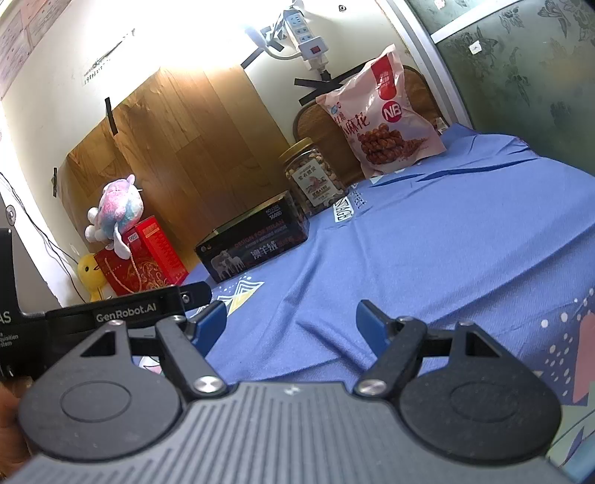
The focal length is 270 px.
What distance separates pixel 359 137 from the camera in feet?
1.772

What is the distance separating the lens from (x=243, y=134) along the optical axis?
0.630 m

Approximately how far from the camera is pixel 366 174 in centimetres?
62.2

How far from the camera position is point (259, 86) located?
603 millimetres

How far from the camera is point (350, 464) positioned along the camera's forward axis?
0.033m

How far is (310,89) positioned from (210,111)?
25.0cm

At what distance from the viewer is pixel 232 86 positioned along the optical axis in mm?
589

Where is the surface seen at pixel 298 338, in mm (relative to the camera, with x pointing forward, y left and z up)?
(252, -8, -96)

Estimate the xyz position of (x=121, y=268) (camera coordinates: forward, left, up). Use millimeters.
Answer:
(640, 452, -82)

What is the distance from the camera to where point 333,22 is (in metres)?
0.538

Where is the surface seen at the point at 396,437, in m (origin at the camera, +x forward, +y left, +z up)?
(0.038, -0.020, -0.037)

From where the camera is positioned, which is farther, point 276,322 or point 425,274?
point 276,322

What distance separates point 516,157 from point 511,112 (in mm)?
154

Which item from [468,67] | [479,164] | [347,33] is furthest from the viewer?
[347,33]

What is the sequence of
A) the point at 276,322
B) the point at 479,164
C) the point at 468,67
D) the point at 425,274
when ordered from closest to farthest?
the point at 425,274 → the point at 276,322 → the point at 479,164 → the point at 468,67

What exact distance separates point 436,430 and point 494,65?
1.842 feet

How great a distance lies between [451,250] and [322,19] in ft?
2.105

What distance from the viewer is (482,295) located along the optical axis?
0.557ft

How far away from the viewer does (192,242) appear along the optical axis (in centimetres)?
74.6

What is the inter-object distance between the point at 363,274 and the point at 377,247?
5.0 cm

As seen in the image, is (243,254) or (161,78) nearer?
(243,254)

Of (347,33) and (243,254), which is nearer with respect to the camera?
(243,254)

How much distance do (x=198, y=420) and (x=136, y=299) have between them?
0.367ft
